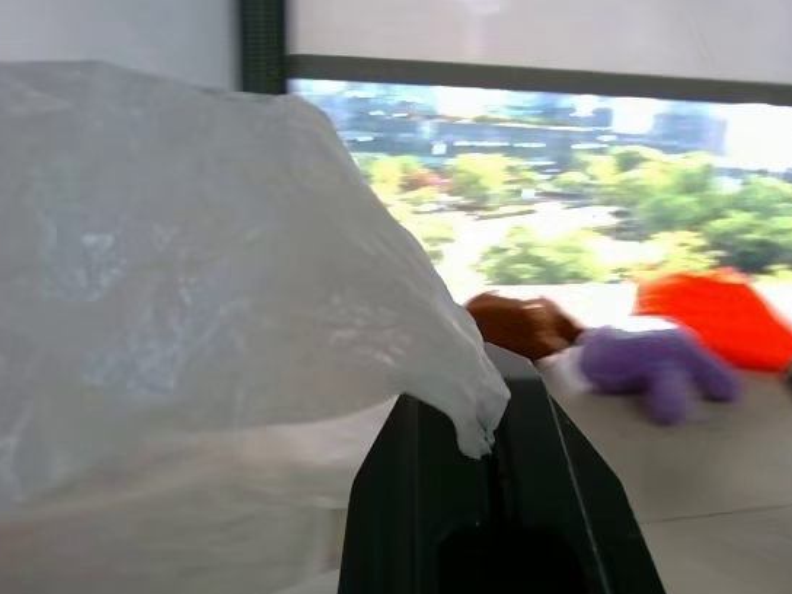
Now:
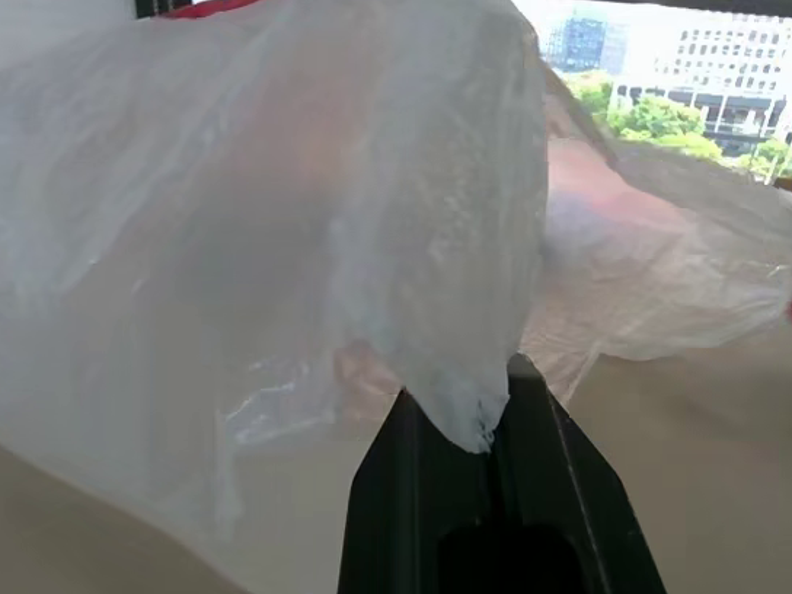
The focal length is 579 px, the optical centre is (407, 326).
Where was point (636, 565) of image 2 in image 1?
on the gripper
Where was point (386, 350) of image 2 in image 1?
moved
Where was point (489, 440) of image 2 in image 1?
on the gripper
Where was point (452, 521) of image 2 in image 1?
on the gripper
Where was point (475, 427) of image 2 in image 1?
moved
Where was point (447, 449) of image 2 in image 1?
on the gripper
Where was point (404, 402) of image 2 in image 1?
on the gripper
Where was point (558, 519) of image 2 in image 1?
on the gripper
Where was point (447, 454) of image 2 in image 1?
on the gripper
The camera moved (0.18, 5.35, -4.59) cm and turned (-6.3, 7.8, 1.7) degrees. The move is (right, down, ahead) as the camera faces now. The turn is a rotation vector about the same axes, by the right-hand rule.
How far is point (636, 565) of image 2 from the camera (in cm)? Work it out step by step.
Same point in image 1: it moves with the camera, so can't triangulate
Estimated depth ≈ 5.8 cm
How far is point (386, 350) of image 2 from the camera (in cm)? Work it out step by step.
Same point in image 1: it moved, so can't triangulate
Estimated depth ≈ 7.2 cm
